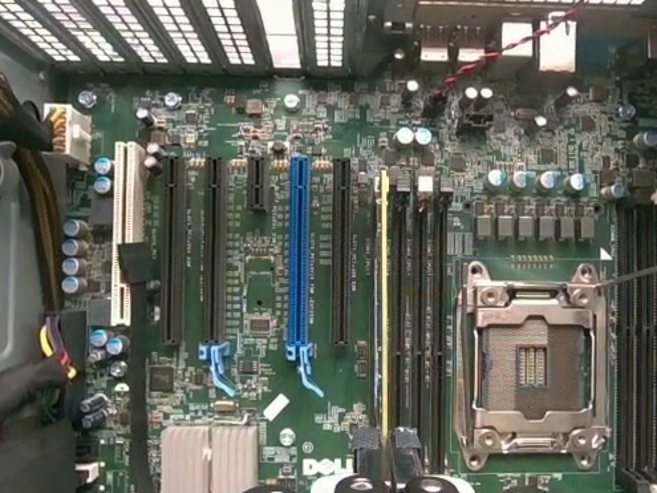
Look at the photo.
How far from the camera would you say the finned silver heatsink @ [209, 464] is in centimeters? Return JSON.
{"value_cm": 24.5}
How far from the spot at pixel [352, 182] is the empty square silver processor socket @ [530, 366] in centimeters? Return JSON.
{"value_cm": 12.6}
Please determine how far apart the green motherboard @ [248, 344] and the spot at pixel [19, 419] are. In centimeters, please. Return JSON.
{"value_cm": 10.0}
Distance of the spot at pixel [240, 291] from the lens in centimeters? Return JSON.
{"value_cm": 25.9}
